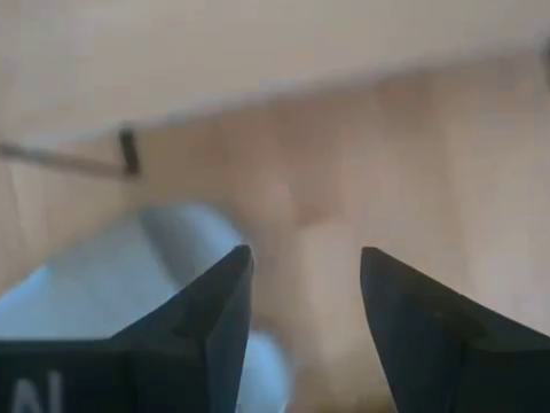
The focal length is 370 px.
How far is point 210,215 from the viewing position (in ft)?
1.02

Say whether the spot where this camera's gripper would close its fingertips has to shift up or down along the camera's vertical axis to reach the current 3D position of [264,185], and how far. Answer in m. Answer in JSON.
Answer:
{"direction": "up", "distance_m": 0.036}

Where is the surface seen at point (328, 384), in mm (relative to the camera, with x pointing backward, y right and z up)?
(-318, 45, -152)

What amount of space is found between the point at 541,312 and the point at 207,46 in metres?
0.36

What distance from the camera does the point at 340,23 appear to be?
320mm

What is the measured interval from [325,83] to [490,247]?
198mm

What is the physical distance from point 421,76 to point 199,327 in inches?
12.52

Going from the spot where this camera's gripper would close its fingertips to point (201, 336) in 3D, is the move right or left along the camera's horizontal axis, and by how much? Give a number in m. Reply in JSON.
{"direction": "left", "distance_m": 0.022}

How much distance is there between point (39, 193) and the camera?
0.32 m

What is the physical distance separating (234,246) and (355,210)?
10.6cm

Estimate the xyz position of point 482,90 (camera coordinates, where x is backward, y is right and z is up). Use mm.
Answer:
(-315, 177, 99)

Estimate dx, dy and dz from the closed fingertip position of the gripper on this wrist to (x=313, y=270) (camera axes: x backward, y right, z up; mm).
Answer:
(-209, 22, -36)

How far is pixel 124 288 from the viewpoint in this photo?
1.026ft

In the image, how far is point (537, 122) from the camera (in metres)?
0.32

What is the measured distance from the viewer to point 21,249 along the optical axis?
32.1 cm

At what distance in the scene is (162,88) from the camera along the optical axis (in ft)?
1.04

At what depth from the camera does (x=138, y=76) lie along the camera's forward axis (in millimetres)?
318

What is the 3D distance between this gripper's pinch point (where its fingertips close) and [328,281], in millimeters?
216

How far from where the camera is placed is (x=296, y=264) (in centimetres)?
31.8

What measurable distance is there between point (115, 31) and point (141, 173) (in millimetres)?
124

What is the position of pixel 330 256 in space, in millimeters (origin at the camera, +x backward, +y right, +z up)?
(-318, 47, -42)

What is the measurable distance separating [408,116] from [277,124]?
0.11 metres
